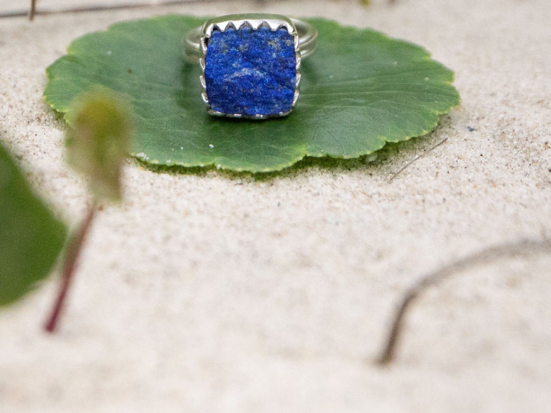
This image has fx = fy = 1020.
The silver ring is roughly 0.020 meters across.
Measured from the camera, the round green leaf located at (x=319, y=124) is 0.159 meters away.
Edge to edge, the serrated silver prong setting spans 0.016 meters.
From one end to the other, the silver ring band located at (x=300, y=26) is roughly 0.023 meters.
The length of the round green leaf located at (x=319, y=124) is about 0.066 meters.
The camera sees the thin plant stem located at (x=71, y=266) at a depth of 0.119 meters.
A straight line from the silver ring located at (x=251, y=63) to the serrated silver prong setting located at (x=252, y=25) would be 0.006 meters long.
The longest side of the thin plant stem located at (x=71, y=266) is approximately 0.016 meters.
